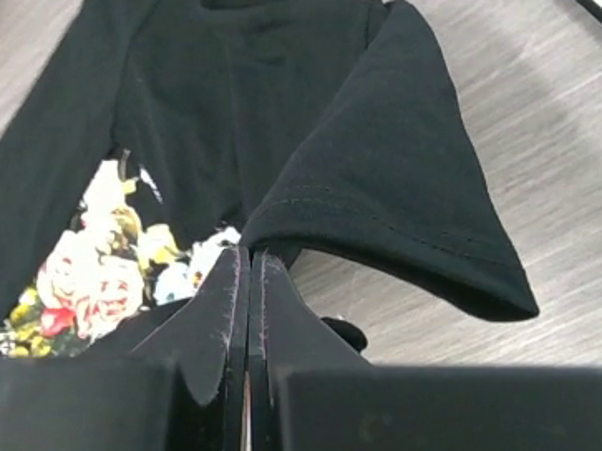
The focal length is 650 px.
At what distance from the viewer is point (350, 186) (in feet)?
0.573

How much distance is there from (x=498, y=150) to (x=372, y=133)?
178 mm

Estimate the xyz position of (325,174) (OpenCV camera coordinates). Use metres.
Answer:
(0.007, -0.014, 0.175)

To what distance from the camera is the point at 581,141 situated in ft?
1.098

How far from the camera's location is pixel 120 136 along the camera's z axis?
19.03 inches

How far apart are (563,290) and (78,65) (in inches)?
15.06

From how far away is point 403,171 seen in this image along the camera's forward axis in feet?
0.624

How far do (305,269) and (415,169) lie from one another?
0.743ft

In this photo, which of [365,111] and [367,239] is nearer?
[367,239]

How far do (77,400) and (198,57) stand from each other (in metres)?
0.423

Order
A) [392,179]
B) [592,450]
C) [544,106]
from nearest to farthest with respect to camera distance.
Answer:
1. [592,450]
2. [392,179]
3. [544,106]

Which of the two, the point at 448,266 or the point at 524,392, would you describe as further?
the point at 448,266

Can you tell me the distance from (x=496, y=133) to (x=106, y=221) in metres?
0.292

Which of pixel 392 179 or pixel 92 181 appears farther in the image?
pixel 92 181

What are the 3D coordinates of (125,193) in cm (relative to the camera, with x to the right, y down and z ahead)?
(-13.2, -2.4, 48.1)

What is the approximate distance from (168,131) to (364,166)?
0.292m

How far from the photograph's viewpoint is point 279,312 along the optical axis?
106 millimetres

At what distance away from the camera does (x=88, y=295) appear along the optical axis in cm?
49.9

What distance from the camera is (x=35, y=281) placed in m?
0.530

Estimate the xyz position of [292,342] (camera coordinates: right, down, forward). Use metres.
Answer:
(-0.001, 0.016, 0.093)

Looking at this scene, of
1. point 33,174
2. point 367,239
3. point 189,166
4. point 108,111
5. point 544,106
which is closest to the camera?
point 367,239

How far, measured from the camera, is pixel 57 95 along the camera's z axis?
0.513 meters

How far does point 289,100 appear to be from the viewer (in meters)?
0.402
